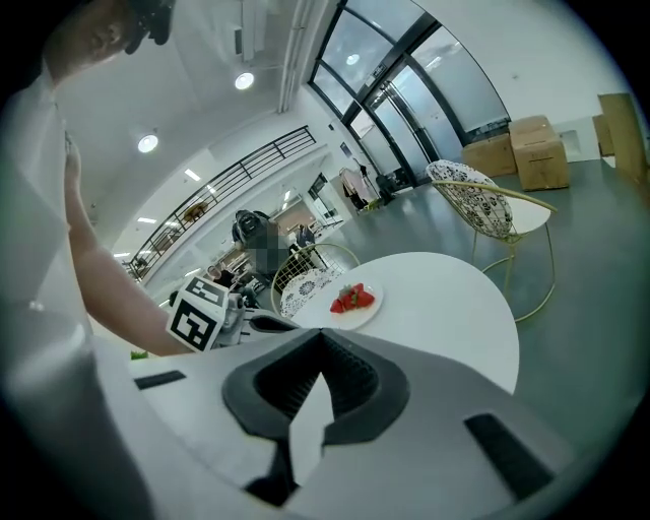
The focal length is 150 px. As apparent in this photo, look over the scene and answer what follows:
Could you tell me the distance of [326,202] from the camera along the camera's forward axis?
5.429 metres

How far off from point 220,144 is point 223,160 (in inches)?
22.79

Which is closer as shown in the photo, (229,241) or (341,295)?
(341,295)

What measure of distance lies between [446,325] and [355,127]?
4.953 metres

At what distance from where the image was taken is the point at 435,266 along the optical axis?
0.272 metres

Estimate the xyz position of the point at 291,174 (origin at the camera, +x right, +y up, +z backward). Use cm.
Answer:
(-101.5, 260.7, -447.1)

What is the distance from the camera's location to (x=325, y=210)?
5534 millimetres

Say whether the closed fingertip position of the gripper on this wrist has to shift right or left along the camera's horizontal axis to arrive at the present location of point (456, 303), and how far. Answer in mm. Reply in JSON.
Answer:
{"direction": "right", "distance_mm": 205}

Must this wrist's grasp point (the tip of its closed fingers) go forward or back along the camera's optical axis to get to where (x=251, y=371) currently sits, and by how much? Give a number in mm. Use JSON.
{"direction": "back", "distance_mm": 57}

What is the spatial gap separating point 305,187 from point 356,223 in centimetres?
247.8

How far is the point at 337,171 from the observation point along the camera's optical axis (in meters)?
4.876

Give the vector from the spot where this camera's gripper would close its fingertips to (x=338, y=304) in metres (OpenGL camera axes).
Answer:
(0.039, -0.053, -0.225)

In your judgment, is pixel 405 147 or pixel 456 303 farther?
pixel 405 147

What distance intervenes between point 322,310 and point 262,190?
184.77 inches

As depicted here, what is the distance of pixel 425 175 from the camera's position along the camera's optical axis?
2.938 metres

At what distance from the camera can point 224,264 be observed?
4.258 meters

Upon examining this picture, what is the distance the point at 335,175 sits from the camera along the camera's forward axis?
5.088 meters

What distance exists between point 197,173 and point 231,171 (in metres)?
1.083

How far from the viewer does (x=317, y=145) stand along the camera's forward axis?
14.442 ft

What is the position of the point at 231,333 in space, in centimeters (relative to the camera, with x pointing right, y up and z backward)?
(-12.2, -10.1, -17.2)

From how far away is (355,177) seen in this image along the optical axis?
157.91 inches

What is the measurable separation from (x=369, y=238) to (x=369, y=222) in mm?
842

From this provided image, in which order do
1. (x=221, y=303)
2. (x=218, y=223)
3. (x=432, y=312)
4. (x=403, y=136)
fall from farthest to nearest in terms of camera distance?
(x=218, y=223) > (x=403, y=136) > (x=432, y=312) > (x=221, y=303)

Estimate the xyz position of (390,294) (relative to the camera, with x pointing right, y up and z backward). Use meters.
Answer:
(0.136, -0.077, -0.296)

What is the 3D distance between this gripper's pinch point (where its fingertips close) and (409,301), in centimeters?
21.5

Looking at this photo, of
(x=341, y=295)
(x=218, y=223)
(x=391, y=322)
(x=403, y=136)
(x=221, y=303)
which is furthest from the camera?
(x=218, y=223)

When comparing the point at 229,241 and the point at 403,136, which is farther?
the point at 229,241
